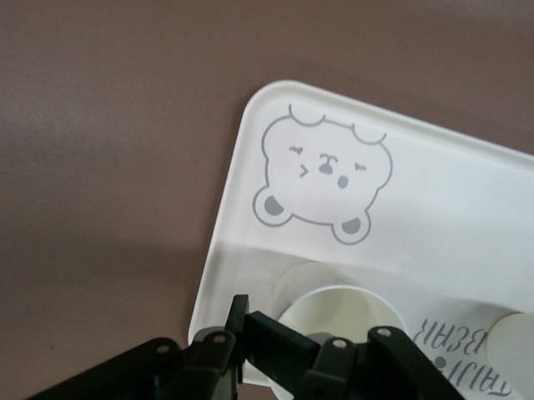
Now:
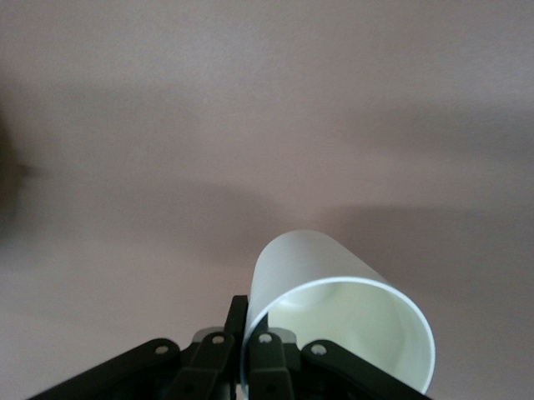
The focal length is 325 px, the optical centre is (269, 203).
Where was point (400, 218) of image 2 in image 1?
out of view
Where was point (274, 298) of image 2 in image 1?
moved
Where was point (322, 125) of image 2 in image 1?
out of view
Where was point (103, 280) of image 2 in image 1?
out of view
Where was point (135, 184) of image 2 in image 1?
out of view
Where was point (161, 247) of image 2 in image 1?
out of view
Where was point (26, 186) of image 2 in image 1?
out of view
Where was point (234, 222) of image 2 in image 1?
out of view
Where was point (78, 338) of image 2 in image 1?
out of view
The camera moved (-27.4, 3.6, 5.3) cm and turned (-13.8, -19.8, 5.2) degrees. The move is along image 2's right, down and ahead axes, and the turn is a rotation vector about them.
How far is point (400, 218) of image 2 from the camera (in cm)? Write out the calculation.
Same point in image 1: out of view, so can't triangulate
Estimated depth ≈ 26.0 cm
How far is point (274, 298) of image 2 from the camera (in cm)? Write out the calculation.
Same point in image 1: it moved, so can't triangulate
Estimated depth ≈ 12.5 cm
